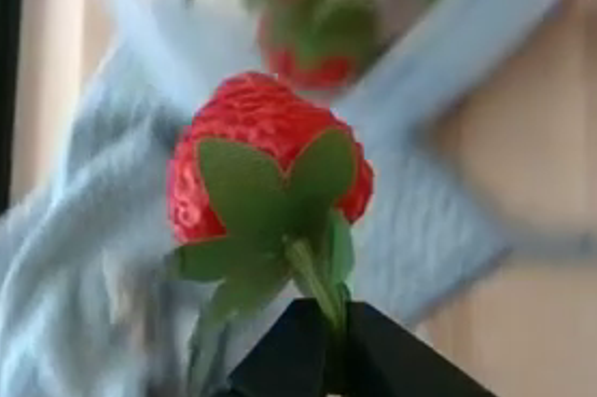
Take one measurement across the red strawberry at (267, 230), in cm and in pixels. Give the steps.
True size ~ 2.8 cm
Edge pixels: (174, 233), (346, 228)
Size in the image = sqrt((346 - 174)**2 + (233 - 228)**2) = 172 px
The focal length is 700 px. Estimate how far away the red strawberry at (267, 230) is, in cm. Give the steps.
Distance from the camera = focal length * true size / size in the image = 700 * 2.8 / 172 = 11.4 cm
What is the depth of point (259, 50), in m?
0.229
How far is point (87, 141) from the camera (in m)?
0.259
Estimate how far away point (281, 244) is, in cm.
11.1
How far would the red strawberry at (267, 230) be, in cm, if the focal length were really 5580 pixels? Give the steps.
Distance from the camera = focal length * true size / size in the image = 5580 * 2.8 / 172 = 90.8 cm
